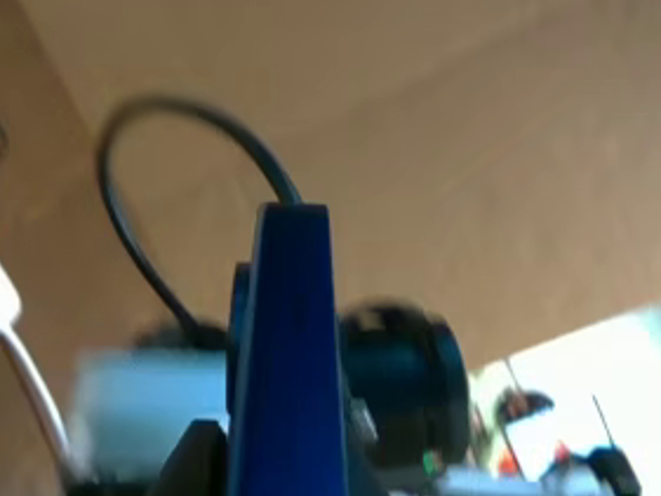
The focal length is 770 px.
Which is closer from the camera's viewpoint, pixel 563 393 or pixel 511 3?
pixel 511 3

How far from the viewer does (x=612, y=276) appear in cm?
99.9

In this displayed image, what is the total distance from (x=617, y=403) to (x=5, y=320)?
3425 mm

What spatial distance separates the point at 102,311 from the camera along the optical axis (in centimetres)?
86.4

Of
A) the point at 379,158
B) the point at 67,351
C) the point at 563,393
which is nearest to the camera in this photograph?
the point at 67,351

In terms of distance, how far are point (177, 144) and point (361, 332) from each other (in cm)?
78.1

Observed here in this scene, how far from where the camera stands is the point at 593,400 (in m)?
3.07

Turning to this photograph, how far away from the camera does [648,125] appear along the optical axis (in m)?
0.93

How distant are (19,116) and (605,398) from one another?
3298 millimetres

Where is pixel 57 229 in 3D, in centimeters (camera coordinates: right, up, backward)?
(-30.6, 2.1, -83.9)

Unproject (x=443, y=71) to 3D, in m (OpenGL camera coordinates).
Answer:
(0.137, 0.218, -0.937)

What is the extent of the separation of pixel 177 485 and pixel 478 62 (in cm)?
91.0

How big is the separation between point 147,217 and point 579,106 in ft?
1.91

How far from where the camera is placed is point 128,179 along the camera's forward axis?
1033mm

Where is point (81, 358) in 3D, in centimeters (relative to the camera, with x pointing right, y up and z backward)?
(-25.8, -11.3, -78.3)

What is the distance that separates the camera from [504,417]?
9.544 feet

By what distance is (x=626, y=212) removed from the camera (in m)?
0.97

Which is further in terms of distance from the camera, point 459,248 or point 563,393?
point 563,393

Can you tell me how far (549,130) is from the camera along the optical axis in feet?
3.10

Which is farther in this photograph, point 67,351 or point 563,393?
point 563,393

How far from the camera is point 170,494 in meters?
0.07

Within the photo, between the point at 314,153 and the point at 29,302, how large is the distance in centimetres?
41.1

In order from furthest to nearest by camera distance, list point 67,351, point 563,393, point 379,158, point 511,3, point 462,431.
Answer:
1. point 563,393
2. point 379,158
3. point 511,3
4. point 67,351
5. point 462,431
